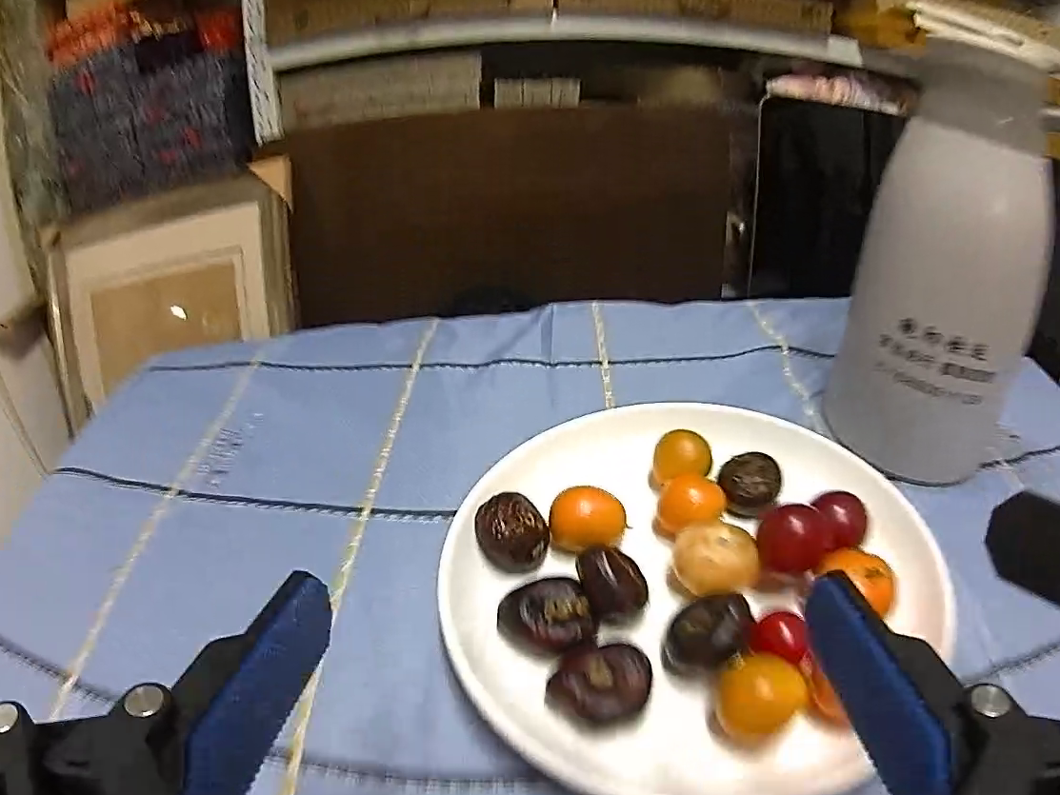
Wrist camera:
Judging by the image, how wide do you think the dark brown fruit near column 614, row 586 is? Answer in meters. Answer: 0.03 meters
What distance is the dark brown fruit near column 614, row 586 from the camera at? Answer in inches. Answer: 10 inches
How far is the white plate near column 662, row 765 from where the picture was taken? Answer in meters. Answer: 0.21 meters
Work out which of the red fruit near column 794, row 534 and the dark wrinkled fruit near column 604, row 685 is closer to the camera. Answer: the dark wrinkled fruit
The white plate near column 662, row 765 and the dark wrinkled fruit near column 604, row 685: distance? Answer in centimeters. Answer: 4 centimeters
